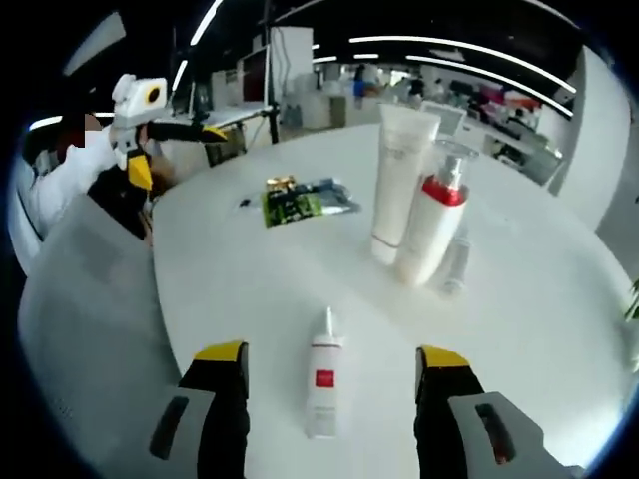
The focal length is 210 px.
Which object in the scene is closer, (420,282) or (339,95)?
(420,282)

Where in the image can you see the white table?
[539,299]

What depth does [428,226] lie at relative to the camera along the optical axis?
177 millimetres

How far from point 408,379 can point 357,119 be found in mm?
2964

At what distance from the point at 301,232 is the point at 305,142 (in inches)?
19.32

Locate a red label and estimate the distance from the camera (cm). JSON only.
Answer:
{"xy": [320, 384], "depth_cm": 13.9}

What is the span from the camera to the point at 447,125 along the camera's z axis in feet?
4.544

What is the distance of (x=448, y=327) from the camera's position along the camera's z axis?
19.7 cm

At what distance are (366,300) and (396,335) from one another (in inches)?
2.04

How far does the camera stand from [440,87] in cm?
258.8

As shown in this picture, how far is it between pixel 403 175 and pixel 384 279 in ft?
0.409

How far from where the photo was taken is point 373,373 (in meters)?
0.169

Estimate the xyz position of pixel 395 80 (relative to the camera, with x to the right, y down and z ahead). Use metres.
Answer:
(1.168, -3.126, 2.847)

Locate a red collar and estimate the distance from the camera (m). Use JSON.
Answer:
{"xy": [442, 192], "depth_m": 0.155}

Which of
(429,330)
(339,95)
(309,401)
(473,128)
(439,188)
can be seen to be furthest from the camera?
(339,95)

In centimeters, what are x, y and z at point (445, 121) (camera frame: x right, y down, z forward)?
(95.1, -108.0, 135.2)

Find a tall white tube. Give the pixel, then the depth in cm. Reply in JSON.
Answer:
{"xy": [397, 180], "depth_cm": 19.0}

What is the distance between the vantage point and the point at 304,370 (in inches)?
6.79

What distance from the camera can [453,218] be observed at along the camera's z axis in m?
0.164

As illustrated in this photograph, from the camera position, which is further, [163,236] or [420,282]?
[163,236]

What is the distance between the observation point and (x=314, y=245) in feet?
0.951
